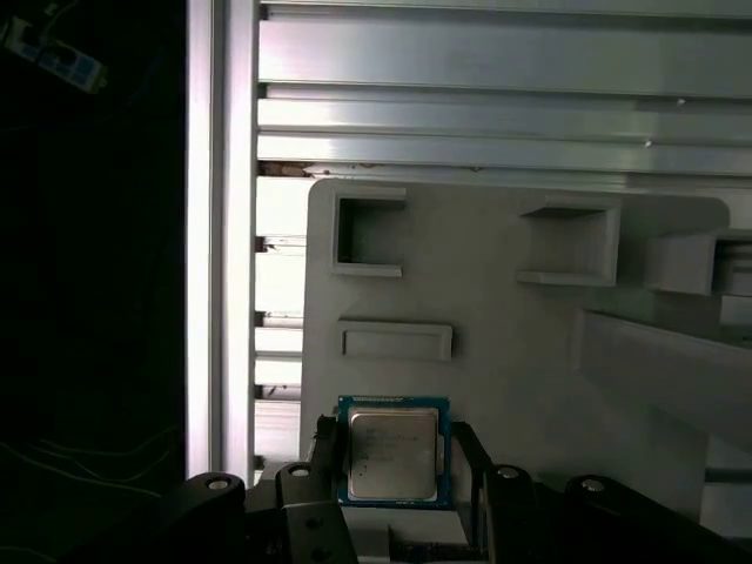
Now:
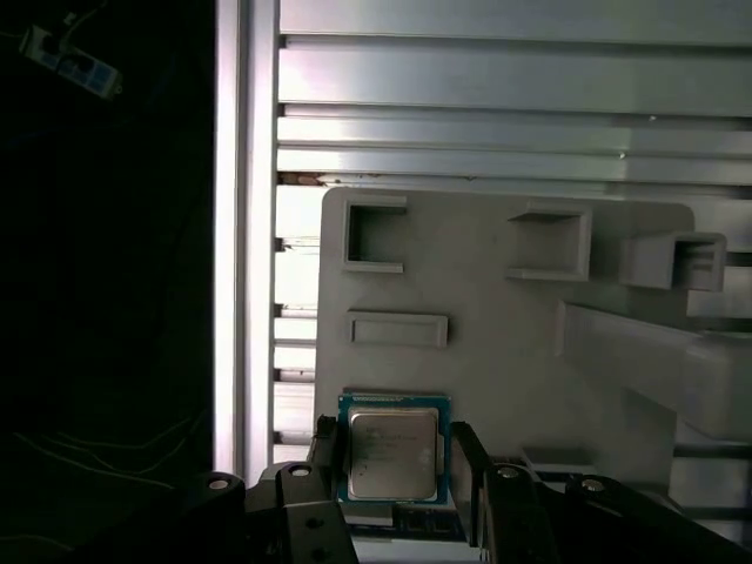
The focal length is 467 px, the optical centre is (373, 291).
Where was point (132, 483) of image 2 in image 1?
[118, 491]
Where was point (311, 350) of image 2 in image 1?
[297, 364]
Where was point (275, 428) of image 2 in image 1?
[256, 451]
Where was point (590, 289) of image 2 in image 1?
[611, 295]
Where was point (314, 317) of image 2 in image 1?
[300, 327]
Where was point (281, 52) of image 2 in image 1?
[262, 24]
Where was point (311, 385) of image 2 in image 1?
[296, 403]
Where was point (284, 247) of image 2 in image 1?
[266, 247]
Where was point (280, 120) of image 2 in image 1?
[261, 102]
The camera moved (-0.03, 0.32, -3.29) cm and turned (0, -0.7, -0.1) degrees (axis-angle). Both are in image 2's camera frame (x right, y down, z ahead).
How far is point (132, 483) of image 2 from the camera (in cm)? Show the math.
Same point in image 1: (118, 491)
Lens distortion: small
With the camera's turn undone = (118, 491) rotated by (0, 0.7, 0.1) degrees = (125, 489)
Disparity in x = 125 - 132 = -7 px, too small to triangulate
Depth by eye ≈ 115.9 cm
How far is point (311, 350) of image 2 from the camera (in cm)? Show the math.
Same point in image 1: (297, 364)
Lens distortion: small
With the camera's turn undone = (297, 364) rotated by (0, 0.7, 0.1) degrees = (303, 364)
Disparity in y = 364 - 350 = 14 px
Pixels from centre = 364 - 291 = 73 px
Depth = (focal length * move down - pixels from centre * move ahead) / disparity = (467 * 0.32 - 73 * (-3.29)) / 14 = (149.44 - (-240.17)) / 14 = 389.61 / 14 = 27.8 cm
